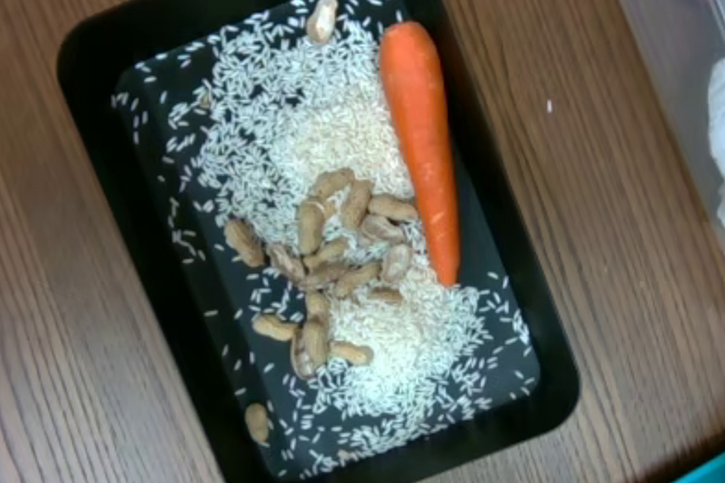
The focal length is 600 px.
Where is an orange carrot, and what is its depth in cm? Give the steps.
Location: (411, 69)
Opposite edges: (401, 23), (453, 284)
Size in pixels = sqrt((453 - 401)^2 + (284 - 23)^2) = 266 px
Physical size ≈ 13.3 cm
Distance from the camera = focal length * physical size / size in pixels = 600 * 13.3 / 266 = 30.0 cm
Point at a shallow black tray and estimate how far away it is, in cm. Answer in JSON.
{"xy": [156, 23], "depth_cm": 30.4}
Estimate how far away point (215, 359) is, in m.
0.333
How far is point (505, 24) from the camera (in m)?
0.323
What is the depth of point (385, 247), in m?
0.327
